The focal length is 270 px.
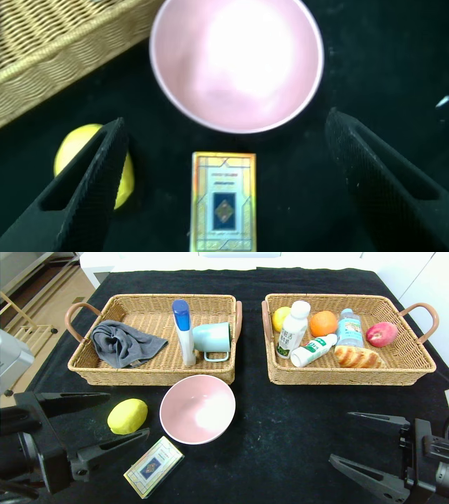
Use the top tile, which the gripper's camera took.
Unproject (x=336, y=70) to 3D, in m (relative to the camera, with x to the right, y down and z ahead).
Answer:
(0.129, -0.065, 0.323)

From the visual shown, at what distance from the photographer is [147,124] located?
27.2 centimetres

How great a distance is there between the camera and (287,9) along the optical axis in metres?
0.26

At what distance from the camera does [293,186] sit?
0.28 meters

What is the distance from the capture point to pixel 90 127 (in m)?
0.22

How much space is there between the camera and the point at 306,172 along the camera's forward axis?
289 millimetres

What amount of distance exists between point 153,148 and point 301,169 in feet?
0.51

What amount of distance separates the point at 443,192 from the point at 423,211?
12 mm

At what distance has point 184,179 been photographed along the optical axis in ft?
0.87

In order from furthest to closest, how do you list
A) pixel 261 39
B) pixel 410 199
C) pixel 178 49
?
pixel 261 39
pixel 178 49
pixel 410 199

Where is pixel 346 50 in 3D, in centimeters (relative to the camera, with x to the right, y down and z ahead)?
(14.4, -9.0, 33.2)

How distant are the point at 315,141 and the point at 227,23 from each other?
157 mm

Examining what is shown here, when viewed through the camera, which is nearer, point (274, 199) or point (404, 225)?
point (404, 225)

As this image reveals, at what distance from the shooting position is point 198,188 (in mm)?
254

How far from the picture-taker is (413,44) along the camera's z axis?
0.35m

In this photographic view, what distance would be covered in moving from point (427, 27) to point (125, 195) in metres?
0.41

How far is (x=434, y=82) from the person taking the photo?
0.34 m

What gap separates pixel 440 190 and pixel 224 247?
197 millimetres

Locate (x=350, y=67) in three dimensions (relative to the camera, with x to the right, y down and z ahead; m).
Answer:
(0.148, -0.069, 0.327)

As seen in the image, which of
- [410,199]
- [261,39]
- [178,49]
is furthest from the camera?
[261,39]

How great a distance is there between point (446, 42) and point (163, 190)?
386 millimetres

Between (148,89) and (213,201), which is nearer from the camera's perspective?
(213,201)

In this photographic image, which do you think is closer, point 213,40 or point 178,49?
point 178,49
